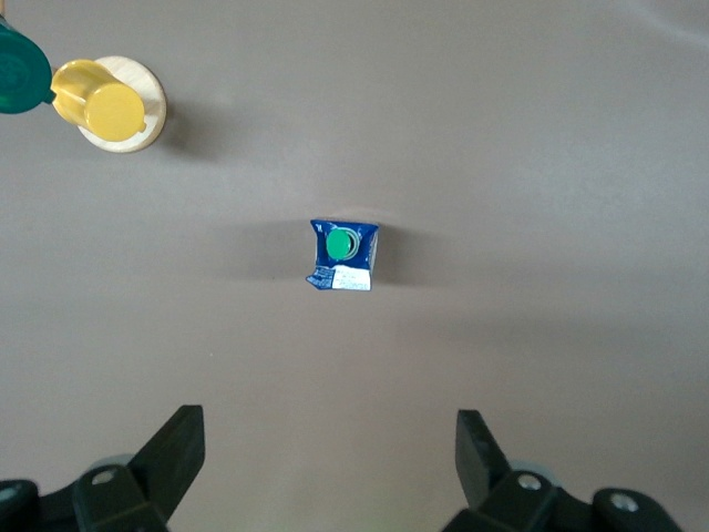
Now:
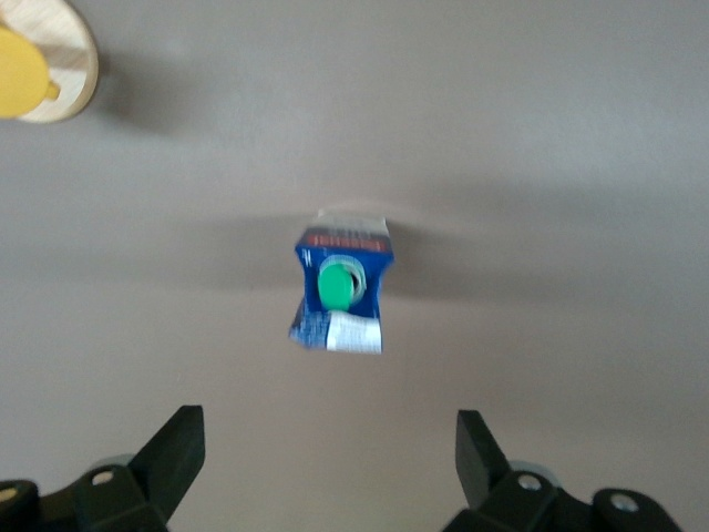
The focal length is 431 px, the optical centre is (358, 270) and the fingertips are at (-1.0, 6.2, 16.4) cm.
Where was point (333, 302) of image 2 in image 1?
[337, 255]
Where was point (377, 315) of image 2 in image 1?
[367, 268]
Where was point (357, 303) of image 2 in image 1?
[353, 256]
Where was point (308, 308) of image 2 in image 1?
[319, 261]
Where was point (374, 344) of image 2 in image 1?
[365, 286]
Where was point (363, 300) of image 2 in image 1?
[358, 255]
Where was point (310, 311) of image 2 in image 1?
[321, 265]
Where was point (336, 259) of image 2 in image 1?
[339, 228]
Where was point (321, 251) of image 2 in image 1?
[328, 225]
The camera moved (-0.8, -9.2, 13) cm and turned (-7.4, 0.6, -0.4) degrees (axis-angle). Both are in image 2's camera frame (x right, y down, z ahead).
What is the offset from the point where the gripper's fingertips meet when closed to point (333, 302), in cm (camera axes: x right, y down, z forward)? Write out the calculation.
Match in image 1: (337, 255)
Lens distortion: small
With the camera's turn undone = (337, 255) rotated by (7.4, -0.6, 0.4) degrees = (332, 199)
Shift in y = 199 - 302 = -103 px
Pixels from centre = 199 - 270 = -71 px
Depth = (focal length * move down - pixels from centre * move ahead) / shift = (431 * (-9.2) - (-71) * 13) / (-103) = (-3965.2 - (-923)) / (-103) = -3042.2 / (-103) = 29.5 cm
Right of the camera = (x - centre x) * depth / focal length = (333 - 358) * 29.5 / 431 = -1.7 cm
Down from the camera = (y - centre y) * depth / focal length = (302 - 270) * 29.5 / 431 = 2.2 cm
Offset = (right, down, depth) - fingertips = (-1.7, 2.2, 29.5) - (-1.0, 6.2, 16.4) = (-0.7, -4.0, 13.1) cm
Between the fingers? no
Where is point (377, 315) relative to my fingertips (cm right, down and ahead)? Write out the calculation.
Match in image 1: (367, 268)
Lens distortion: small
With the camera's turn undone = (367, 268) rotated by (7.4, -0.6, 0.4) degrees = (363, 212)
Shift in y = 212 - 315 = -103 px
Pixels from centre = 212 - 270 = -58 px
Depth = (focal length * move down - pixels from centre * move ahead) / shift = (431 * (-9.2) - (-58) * 13) / (-103) = (-3965.2 - (-754)) / (-103) = -3211.2 / (-103) = 31.2 cm
Right of the camera = (x - centre x) * depth / focal length = (377 - 358) * 31.2 / 431 = 1.4 cm
Down from the camera = (y - centre y) * depth / focal length = (315 - 270) * 31.2 / 431 = 3.3 cm
Offset = (right, down, depth) - fingertips = (1.4, 3.3, 31.2) - (-1.0, 6.2, 16.4) = (2.4, -2.9, 14.8) cm
Between the fingers? no
